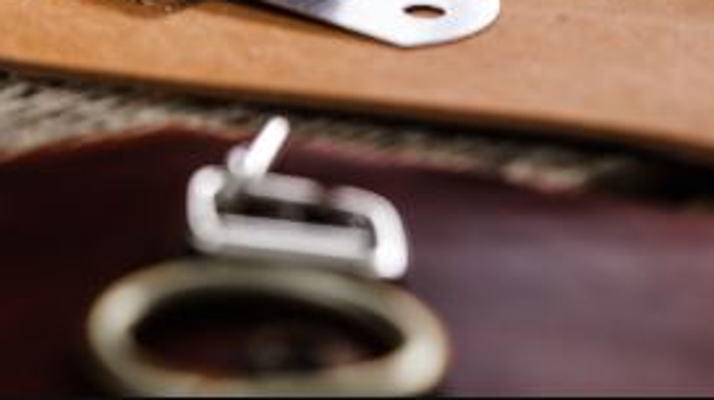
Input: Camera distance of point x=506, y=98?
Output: 19.2 inches
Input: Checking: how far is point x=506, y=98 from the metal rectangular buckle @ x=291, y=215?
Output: 2.1 inches
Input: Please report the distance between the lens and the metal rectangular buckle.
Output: 18.0 inches
